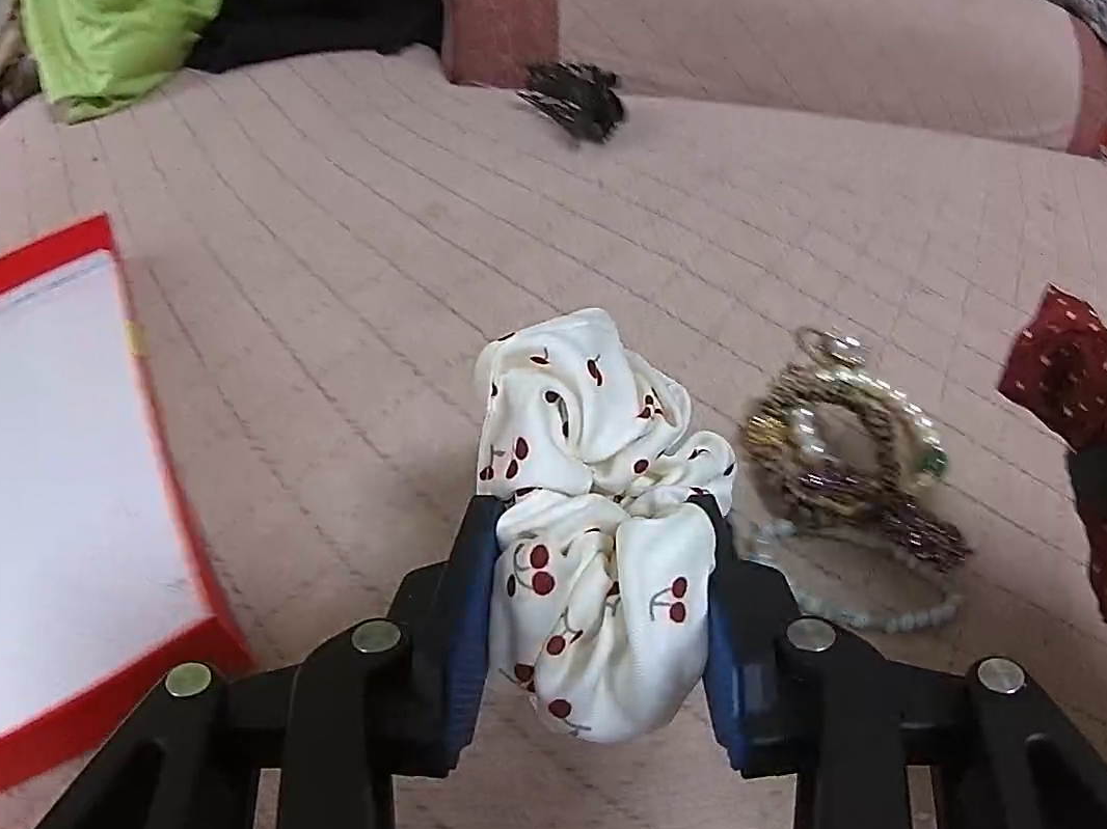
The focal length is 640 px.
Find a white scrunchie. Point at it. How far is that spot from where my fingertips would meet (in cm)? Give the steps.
Where the fingertips would meet: at (593, 515), depth ≈ 13.1 cm
White scrunchie: at (590, 444), depth ≈ 11.4 cm
Forward = object depth - fingertip depth = 11.4 - 13.1 = -1.7 cm
Right of the fingertips ≈ -0.1 cm
Down from the fingertips ≈ -1.8 cm
Distance = sqrt(forward^2 + right^2 + down^2) = sqrt((-1.7)^2 + (-0.1)^2 + (-1.8)^2) = 2.5 cm
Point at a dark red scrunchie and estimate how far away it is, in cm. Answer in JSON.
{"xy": [1075, 374], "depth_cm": 12.4}
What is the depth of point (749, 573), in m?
0.094
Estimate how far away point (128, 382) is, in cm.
20.8
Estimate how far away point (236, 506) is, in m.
0.183
